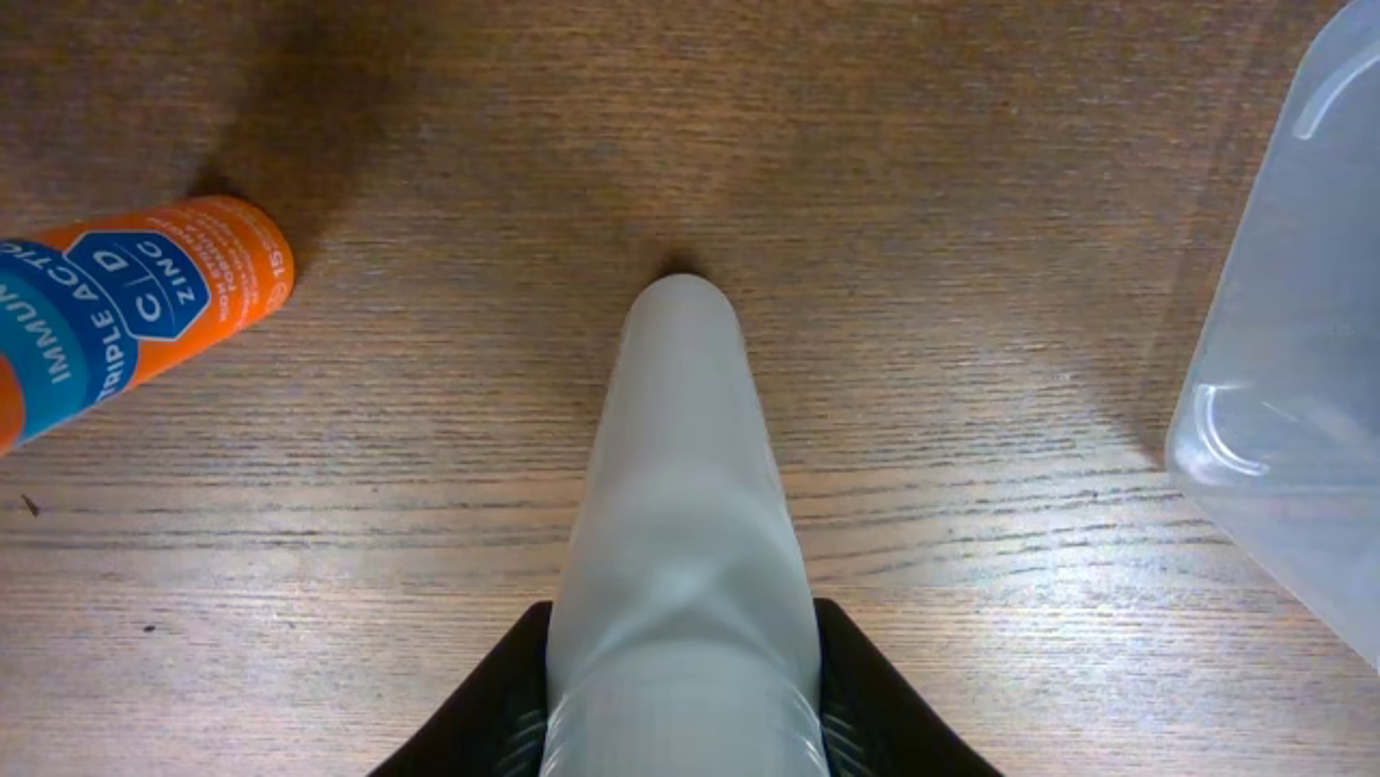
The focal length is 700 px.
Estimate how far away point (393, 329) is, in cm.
16.2
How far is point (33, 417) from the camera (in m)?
0.094
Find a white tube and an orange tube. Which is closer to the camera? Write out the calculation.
White tube: pixel (680, 519), depth ≈ 8.5 cm
Orange tube: pixel (130, 314), depth ≈ 10.9 cm
Comparison: 8.5 < 10.9
Closer to the camera: white tube
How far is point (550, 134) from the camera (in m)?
0.146
